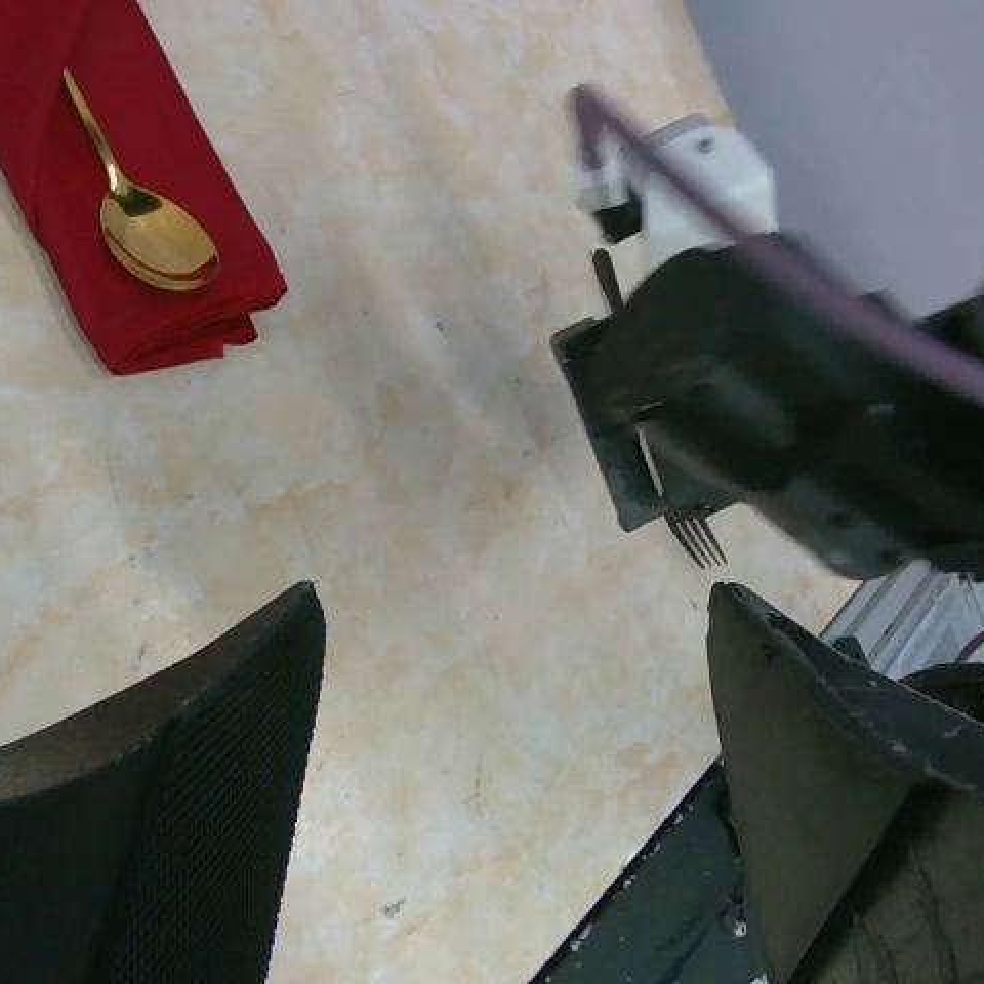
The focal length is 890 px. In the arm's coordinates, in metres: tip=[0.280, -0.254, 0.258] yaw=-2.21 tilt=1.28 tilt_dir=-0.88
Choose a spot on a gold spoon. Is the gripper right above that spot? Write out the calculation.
Gold spoon: at (154, 230)
Where the gripper would land: (110, 704)
Error right in the picture ≈ -0.018 m (measured in the arm's xy plane; from this camera angle, the point appears right of the landing spot)
Error up in the picture ≈ 0.180 m
Picture right, in the arm's axes = (cos(yaw), sin(yaw)) = (cos(-2.21), sin(-2.21)) = (-0.597, -0.803)
Picture up, in the arm's axes = (-sin(yaw), cos(yaw)) = (0.803, -0.597)
Move = error right × picture right + error up × picture up = -0.018 × (-0.597, -0.803) + 0.180 × (0.803, -0.597) = (0.155, -0.093) m
Target = tip + move = (0.280, -0.254) + (0.155, -0.093) = (0.435, -0.347) m
Length of the move = √(0.155² + (-0.093)²) = 0.181 m
Lined up (within 0.02 m)? 0.181 ≥ 0.02, so no
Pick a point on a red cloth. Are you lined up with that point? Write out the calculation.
Red cloth: at (11, 42)
Where the gripper would land: (110, 704)
Error right in the picture ≈ -0.079 m
Error up in the picture ≈ 0.244 m
Picture right, in the arm's axes = (cos(yaw), sin(yaw)) = (cos(-2.21), sin(-2.21)) = (-0.597, -0.803)
Picture up, in the arm's axes = (-sin(yaw), cos(yaw)) = (0.803, -0.597)
Move = error right × picture right + error up × picture up = -0.079 × (-0.597, -0.803) + 0.244 × (0.803, -0.597) = (0.243, -0.082) m
Target = tip + move = (0.280, -0.254) + (0.243, -0.082) = (0.523, -0.336) m
Length of the move = √(0.243² + (-0.082)²) = 0.256 m
Lined up (within 0.02 m)? 0.256 ≥ 0.02, so no
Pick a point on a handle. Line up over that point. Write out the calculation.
Handle: at (95, 132)
Where the gripper would land: (110, 704)
Error right in the picture ≈ -0.044 m
Error up in the picture ≈ 0.220 m
Picture right, in the arm's axes = (cos(yaw), sin(yaw)) = (cos(-2.21), sin(-2.21)) = (-0.597, -0.803)
Picture up, in the arm's axes = (-sin(yaw), cos(yaw)) = (0.803, -0.597)
Move = error right × picture right + error up × picture up = -0.044 × (-0.597, -0.803) + 0.220 × (0.803, -0.597) = (0.203, -0.096) m
Target = tip + move = (0.280, -0.254) + (0.203, -0.096) = (0.483, -0.350) m
Length of the move = √(0.203² + (-0.096)²) = 0.225 m
Lined up to begin with (within 0.02 m)? 0.225 ≥ 0.02, so no
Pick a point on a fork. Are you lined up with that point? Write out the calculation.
Fork: at (710, 558)
Where the gripper would land: (110, 704)
Error right in the picture ≈ 0.353 m
Error up in the picture ≈ 0.113 m
Picture right, in the arm's axes = (cos(yaw), sin(yaw)) = (cos(-2.21), sin(-2.21)) = (-0.597, -0.803)
Picture up, in the arm's axes = (-sin(yaw), cos(yaw)) = (0.803, -0.597)
Move = error right × picture right + error up × picture up = 0.353 × (-0.597, -0.803) + 0.113 × (0.803, -0.597) = (-0.120, -0.351) m
Target = tip + move = (0.280, -0.254) + (-0.120, -0.351) = (0.160, -0.605) m
Length of the move = √((-0.120)² + (-0.351)²) = 0.371 m
Lined up (within 0.02 m)? 0.371 ≥ 0.02, so no
